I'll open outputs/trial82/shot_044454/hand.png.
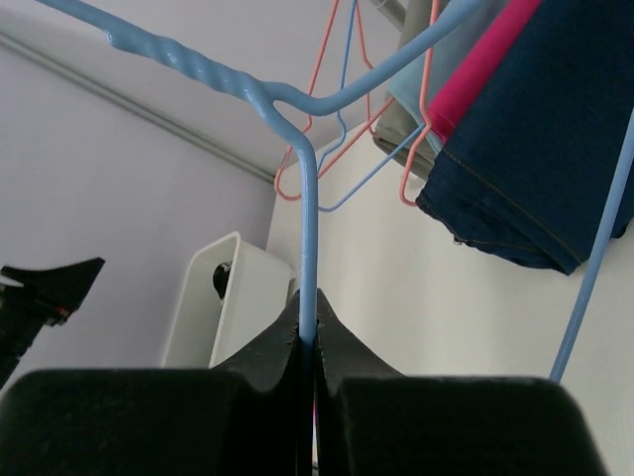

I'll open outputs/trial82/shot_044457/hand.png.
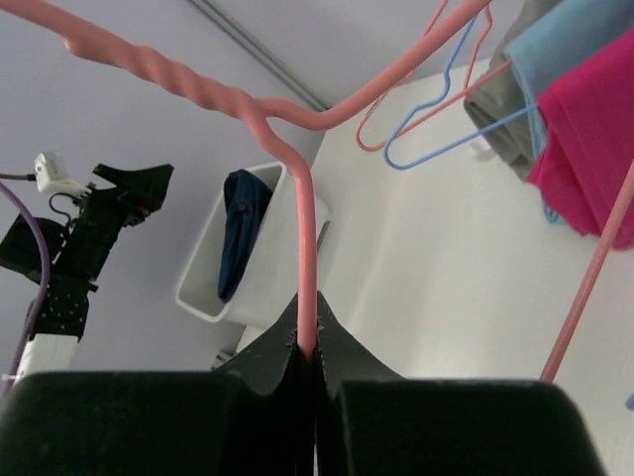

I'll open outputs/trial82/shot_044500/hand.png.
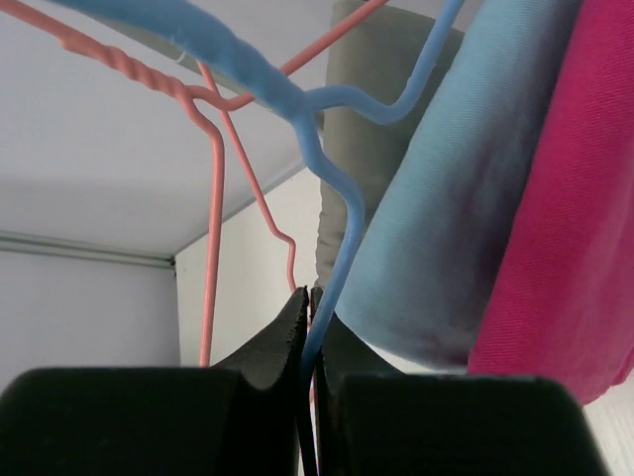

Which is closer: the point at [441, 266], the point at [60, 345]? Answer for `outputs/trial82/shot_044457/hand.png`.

the point at [60, 345]

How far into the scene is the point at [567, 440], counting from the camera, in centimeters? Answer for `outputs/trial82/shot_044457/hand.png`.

approximately 3.1 cm

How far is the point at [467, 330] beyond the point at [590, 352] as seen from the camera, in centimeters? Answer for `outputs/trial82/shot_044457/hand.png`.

approximately 11.4 cm

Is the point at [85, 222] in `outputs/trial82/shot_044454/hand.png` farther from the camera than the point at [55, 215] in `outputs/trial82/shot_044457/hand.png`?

yes

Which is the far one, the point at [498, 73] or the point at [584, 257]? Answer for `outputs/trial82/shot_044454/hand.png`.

the point at [584, 257]

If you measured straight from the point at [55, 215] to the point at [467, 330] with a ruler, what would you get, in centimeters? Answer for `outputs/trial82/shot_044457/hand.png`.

approximately 76.4 cm

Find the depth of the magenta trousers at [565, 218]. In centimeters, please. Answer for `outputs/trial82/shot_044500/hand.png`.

approximately 15.3 cm

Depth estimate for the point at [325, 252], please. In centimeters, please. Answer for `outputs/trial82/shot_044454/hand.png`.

approximately 83.7 cm

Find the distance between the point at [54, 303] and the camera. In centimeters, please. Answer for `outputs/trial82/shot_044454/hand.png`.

approximately 52.2 cm

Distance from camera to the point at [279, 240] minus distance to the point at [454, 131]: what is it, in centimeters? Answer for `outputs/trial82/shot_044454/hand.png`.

approximately 68.3 cm

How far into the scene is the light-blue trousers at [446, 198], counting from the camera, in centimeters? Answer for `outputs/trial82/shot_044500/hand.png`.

approximately 20.6 cm

